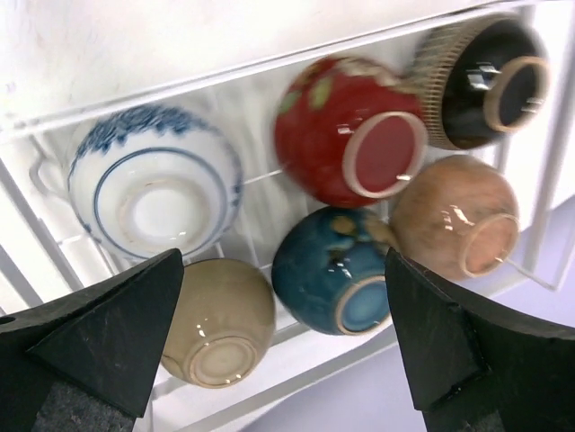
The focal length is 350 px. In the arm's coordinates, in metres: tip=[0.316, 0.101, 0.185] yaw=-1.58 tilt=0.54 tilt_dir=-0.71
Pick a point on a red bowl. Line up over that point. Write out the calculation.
Red bowl: pixel (350, 134)
Spot straight below the gripper: (235, 181)
Offset right in the image ~ 0.067 m
Offset up in the image ~ 0.031 m
Image right, in the arm's axes = (cos(yaw), sin(yaw)) = (cos(-1.58), sin(-1.58)) = (-0.009, -1.000)
Image up, in the arm's axes = (-sin(yaw), cos(yaw)) = (1.000, -0.009)
Move = offset right * image right + offset up * image up = 0.067 * (-0.009, -1.000) + 0.031 * (1.000, -0.009) = (0.030, -0.067) m
New position = tip + move = (0.316, 0.101) + (0.030, -0.067) = (0.346, 0.034) m
Distance to move = sqrt(0.030**2 + (-0.067)**2) = 0.073 m
Lined up to begin with (within 0.02 m)? 0.073 >= 0.02, so no
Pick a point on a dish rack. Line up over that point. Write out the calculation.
Dish rack: pixel (243, 94)
Spot straight below the gripper: (235, 181)
Offset right in the image ~ 0.027 m
Offset up in the image ~ 0.041 m
Image right, in the arm's axes = (cos(yaw), sin(yaw)) = (cos(-1.58), sin(-1.58)) = (-0.009, -1.000)
Image up, in the arm's axes = (-sin(yaw), cos(yaw)) = (1.000, -0.009)
Move = offset right * image right + offset up * image up = 0.027 * (-0.009, -1.000) + 0.041 * (1.000, -0.009) = (0.041, -0.027) m
New position = tip + move = (0.316, 0.101) + (0.041, -0.027) = (0.357, 0.074) m
Distance to move = sqrt(0.041**2 + (-0.027)**2) = 0.049 m
Lined up to begin with (within 0.02 m)? 0.049 >= 0.02, so no
